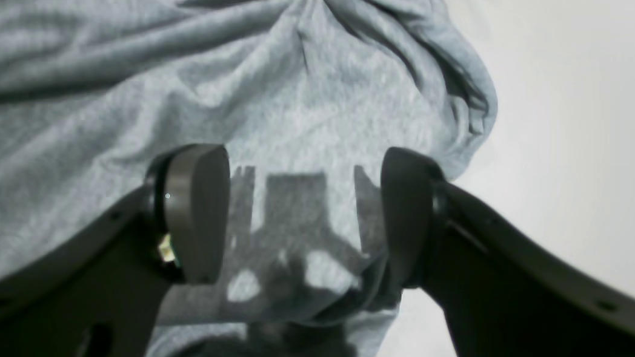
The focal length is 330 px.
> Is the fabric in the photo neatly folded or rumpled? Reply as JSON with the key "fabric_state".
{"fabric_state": "rumpled"}
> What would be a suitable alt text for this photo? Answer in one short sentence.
Two dark gripper fingers reach over a wrinkled grey cloth on a pale surface.
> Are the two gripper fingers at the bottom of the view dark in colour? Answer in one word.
Yes
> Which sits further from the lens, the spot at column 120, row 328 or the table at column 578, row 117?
the table at column 578, row 117
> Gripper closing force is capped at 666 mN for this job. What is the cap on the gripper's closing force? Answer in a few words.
666 mN
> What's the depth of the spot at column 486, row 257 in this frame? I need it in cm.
7.0 centimetres
